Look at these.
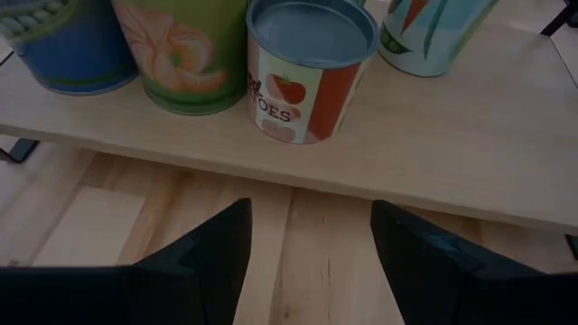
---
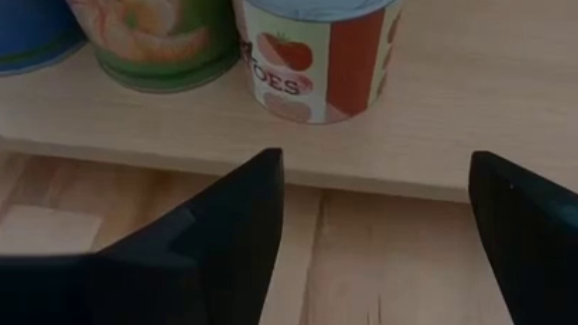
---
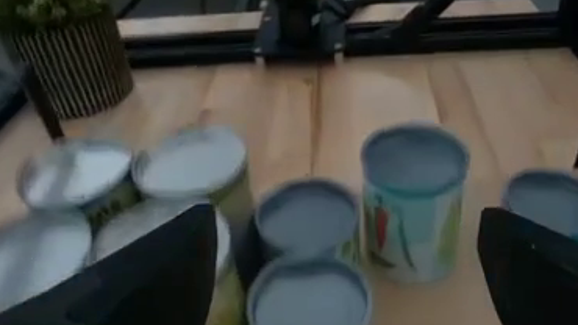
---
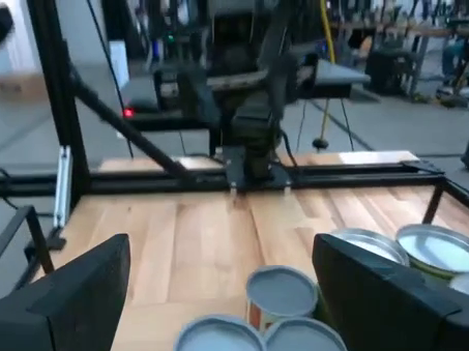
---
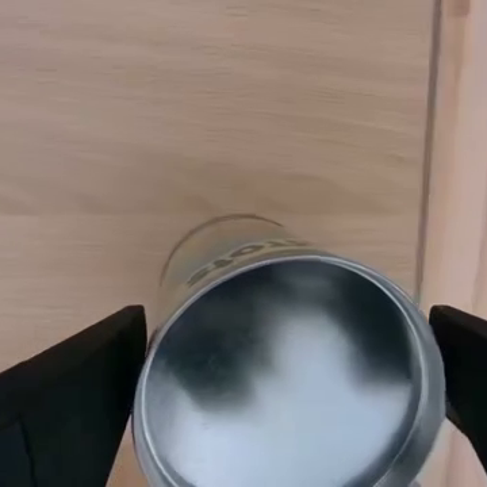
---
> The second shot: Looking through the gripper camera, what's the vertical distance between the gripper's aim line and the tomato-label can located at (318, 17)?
2.9 centimeters up
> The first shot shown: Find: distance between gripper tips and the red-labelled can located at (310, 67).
6.6 centimeters
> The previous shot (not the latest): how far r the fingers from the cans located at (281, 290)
22.8 centimeters
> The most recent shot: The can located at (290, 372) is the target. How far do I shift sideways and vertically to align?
0.2 centimeters to the left; 0.5 centimeters down
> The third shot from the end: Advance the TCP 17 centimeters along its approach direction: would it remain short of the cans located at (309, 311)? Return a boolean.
False
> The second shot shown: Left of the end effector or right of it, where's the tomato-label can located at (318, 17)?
Left
